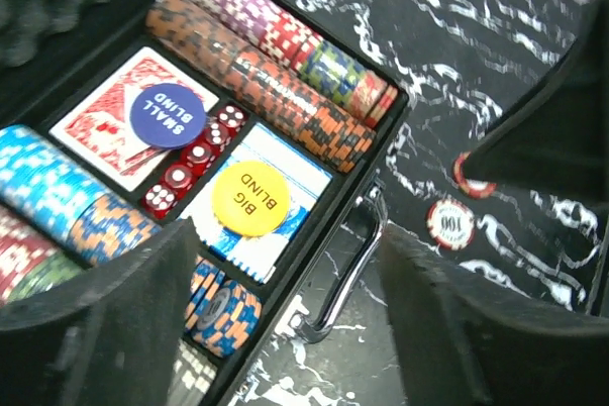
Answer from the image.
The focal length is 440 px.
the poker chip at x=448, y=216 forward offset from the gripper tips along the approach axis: 117 millimeters
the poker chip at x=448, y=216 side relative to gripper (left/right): Right
